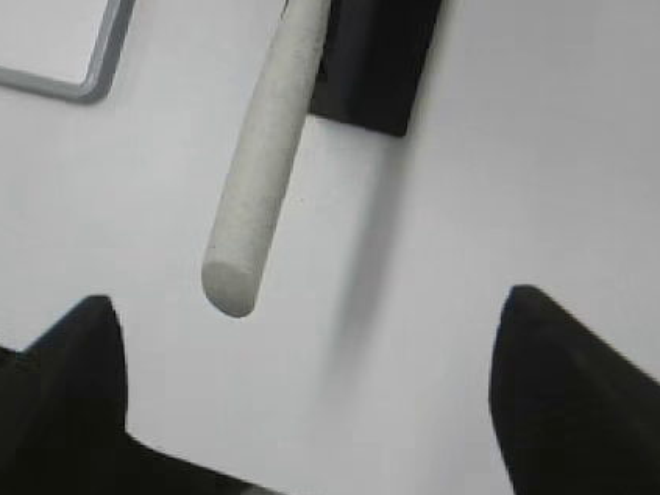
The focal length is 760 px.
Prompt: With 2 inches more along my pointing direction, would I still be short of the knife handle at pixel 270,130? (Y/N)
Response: Y

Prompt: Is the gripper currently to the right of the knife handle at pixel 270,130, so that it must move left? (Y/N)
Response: Y

